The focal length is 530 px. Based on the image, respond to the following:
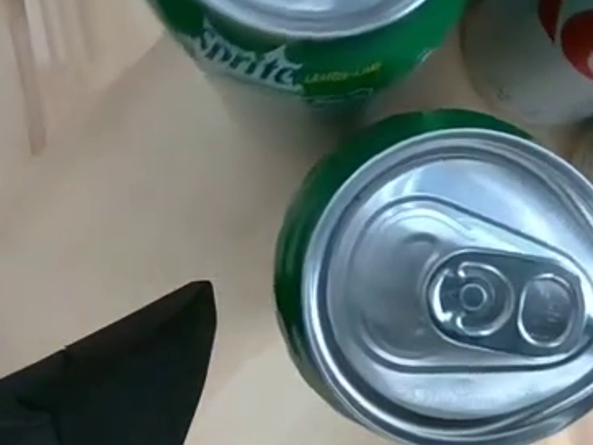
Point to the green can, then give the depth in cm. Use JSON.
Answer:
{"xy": [459, 303], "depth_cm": 8.4}

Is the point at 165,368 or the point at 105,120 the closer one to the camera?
the point at 165,368

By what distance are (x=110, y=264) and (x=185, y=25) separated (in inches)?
5.25

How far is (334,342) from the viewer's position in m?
0.086

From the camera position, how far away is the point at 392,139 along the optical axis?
0.291ft

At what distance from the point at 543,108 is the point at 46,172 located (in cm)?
17.8

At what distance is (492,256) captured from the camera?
0.275 feet

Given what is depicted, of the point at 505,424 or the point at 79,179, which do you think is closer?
the point at 505,424

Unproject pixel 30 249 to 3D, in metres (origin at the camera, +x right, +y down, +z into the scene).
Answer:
(-0.095, 0.010, 0.207)

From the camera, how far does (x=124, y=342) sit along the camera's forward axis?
0.079 metres

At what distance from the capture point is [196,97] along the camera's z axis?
0.663 ft

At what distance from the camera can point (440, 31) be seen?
90mm

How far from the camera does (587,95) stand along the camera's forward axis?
143 millimetres

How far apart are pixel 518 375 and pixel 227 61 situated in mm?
72

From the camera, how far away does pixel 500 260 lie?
84mm

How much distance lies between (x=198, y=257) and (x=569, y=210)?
0.478 ft

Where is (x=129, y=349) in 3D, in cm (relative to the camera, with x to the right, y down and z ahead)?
(-2.3, 1.8, 7.8)

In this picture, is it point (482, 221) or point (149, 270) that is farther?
point (149, 270)
